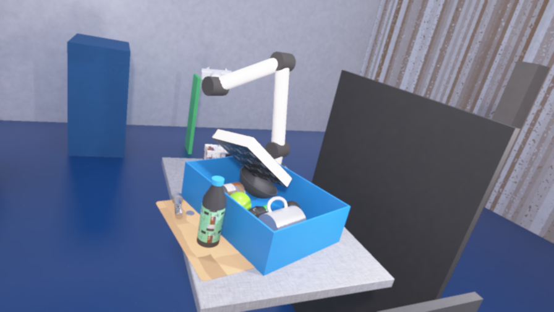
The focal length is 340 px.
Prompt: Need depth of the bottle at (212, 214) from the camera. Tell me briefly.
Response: The range from the camera to the bottle at (212, 214) is 81.6 cm.

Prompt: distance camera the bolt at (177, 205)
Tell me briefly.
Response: From the viewpoint of this photo, the bolt at (177, 205) is 95.8 cm away.

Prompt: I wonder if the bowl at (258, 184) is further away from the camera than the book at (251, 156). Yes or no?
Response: yes

